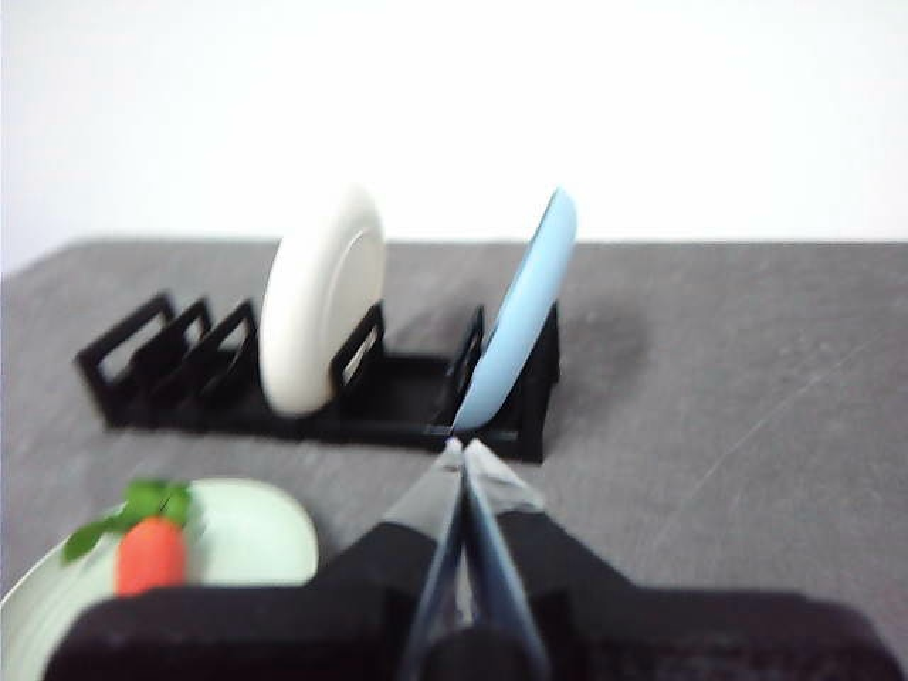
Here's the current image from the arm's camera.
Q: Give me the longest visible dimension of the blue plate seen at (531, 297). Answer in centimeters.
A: Probably 17.5 centimeters.
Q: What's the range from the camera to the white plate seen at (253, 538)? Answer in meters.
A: Depth: 0.442 meters.
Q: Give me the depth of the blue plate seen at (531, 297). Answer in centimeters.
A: The blue plate seen at (531, 297) sits about 39.9 centimeters away.
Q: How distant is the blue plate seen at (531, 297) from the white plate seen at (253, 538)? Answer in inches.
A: Approximately 9.9 inches.
